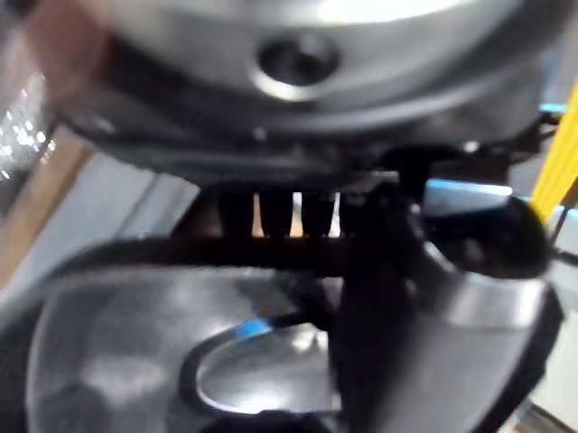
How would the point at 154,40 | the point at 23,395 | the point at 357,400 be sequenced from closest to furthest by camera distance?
the point at 154,40
the point at 357,400
the point at 23,395

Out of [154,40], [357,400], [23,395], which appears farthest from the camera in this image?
[23,395]

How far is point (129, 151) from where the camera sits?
0.057 m

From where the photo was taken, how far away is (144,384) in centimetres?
11.0

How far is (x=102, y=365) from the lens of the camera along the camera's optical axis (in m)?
0.103

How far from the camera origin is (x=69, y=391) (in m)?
0.098

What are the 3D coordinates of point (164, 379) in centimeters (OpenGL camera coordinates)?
(-5.7, -6.2, -11.3)

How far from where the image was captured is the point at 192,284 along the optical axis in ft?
0.315

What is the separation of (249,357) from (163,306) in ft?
0.141

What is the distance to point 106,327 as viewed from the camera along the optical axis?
99 millimetres

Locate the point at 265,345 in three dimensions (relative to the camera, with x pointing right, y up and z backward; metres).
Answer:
(-0.015, -0.049, -0.116)

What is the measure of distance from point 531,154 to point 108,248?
0.518ft

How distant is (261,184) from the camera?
0.230ft

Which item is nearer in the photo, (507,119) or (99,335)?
(507,119)

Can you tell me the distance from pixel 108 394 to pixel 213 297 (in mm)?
57

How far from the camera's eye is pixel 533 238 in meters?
0.045

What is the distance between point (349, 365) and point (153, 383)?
90mm

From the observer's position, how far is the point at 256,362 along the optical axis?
0.389ft

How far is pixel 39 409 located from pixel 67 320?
36mm

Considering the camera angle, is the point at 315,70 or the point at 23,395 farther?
the point at 23,395

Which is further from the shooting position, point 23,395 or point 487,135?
point 23,395

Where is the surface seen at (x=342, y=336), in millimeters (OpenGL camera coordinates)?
(11, -28, -71)

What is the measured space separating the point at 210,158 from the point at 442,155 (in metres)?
0.048
